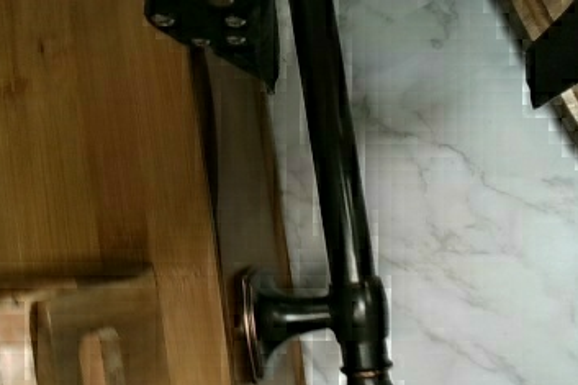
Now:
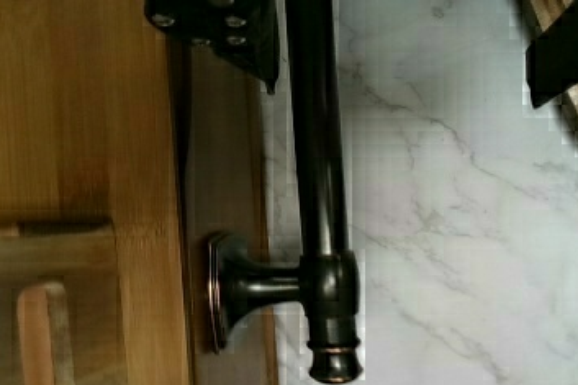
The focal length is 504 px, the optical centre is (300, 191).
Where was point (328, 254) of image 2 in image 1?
[356, 282]
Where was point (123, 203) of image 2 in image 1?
[162, 248]
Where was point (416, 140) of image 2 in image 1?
[427, 164]
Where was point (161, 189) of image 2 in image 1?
[197, 232]
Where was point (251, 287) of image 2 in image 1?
[284, 317]
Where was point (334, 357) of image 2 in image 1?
[368, 381]
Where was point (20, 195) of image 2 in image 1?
[62, 246]
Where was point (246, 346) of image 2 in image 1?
[280, 375]
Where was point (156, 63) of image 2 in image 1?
[185, 114]
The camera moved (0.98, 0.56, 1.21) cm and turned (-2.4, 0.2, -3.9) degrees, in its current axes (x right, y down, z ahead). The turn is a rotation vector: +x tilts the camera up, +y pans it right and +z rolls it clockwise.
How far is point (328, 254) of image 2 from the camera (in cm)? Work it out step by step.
Match in image 1: (356, 282)
Lens distortion: small
With the camera's turn undone = (356, 282) rotated by (2.4, -0.2, 3.9) degrees = (348, 264)
Disparity in x = 348 - 328 = 20 px
Pixels from centre = 348 - 300 = 48 px
Depth = (focal length × move right - pixels from centre × move ahead) / disparity = (504 × 0.98 - 48 × 1.21) / 20 = (493.92 - 58.08) / 20 = 435.84 / 20 = 21.8 cm
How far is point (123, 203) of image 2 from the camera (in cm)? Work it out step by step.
Match in image 1: (162, 248)
Lens distortion: small
With the camera's turn undone = (162, 248) rotated by (2.4, -0.2, 3.9) degrees = (158, 217)
Disparity in x = 158 - 123 = 35 px
Pixels from centre = 158 - 300 = -142 px
Depth = (focal length × move right - pixels from centre × move ahead) / disparity = (504 × 0.98 - (-142) × 1.21) / 35 = (493.92 - (-171.82)) / 35 = 665.74 / 35 = 19.0 cm
